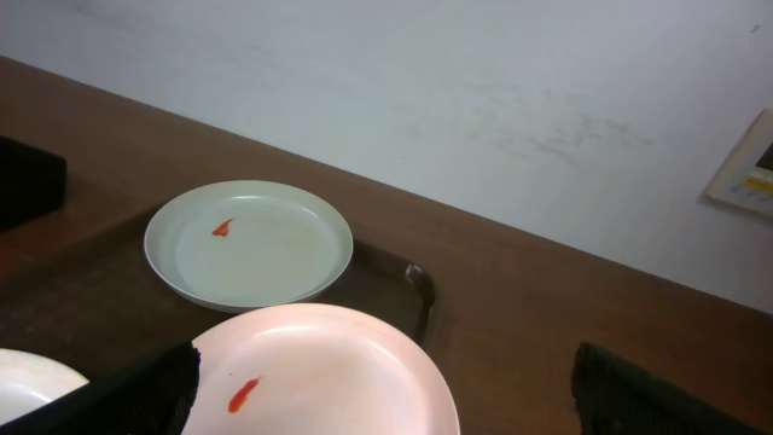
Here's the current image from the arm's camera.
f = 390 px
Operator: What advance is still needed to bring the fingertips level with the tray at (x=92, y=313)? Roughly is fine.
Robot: 6 in
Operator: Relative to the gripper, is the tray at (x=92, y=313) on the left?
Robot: yes
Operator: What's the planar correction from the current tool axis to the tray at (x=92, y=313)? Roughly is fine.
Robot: left by 9 in / down by 5 in
